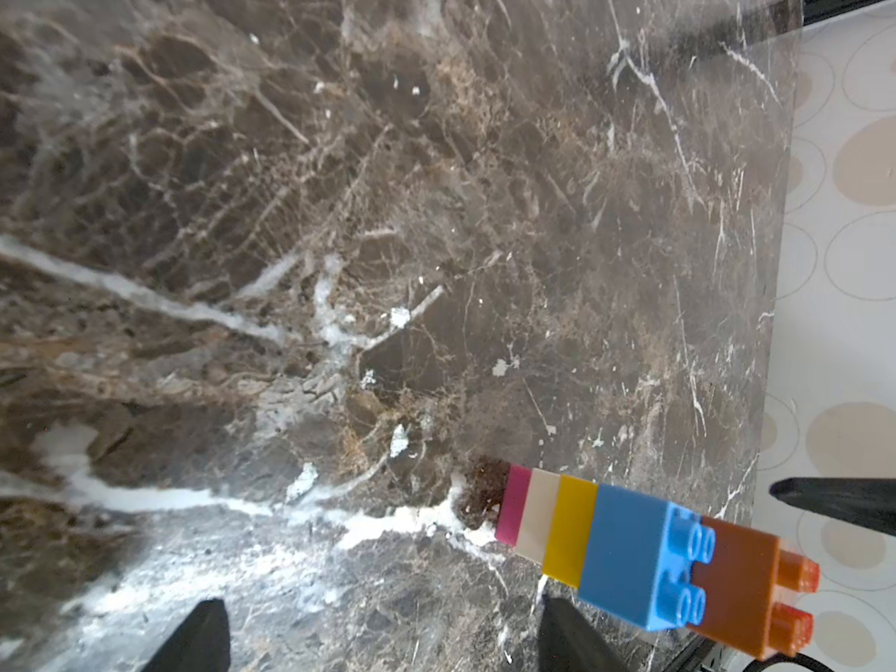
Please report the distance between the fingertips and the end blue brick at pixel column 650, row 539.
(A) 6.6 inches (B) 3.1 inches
(B)
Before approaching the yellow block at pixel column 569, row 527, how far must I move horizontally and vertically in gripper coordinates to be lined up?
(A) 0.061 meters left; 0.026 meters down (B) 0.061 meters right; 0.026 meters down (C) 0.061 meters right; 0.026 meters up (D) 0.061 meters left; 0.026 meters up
(B)
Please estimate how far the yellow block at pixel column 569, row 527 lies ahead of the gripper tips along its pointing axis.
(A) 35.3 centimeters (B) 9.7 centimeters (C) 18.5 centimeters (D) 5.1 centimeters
(D)
